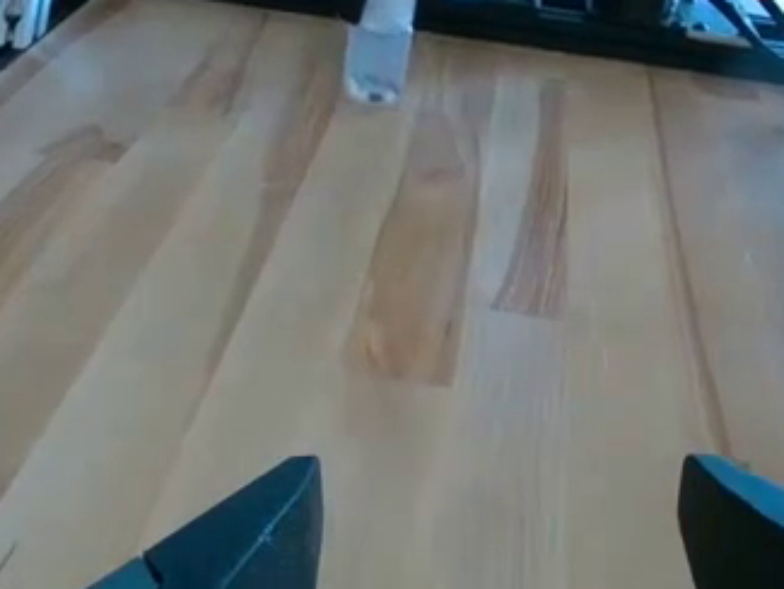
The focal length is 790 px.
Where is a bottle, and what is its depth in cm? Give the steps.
Pixel: (384, 30)
Endpoints: (348, 32), (410, 41)
Size in the image = √((410 - 348)² + (41 - 32)²) = 63 px
Physical size ≈ 3.3 cm
Depth = focal length · physical size / size in the image = 790 · 3.3 / 63 = 41.4 cm
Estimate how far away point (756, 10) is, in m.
0.52
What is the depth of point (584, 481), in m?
0.27
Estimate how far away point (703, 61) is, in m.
0.53
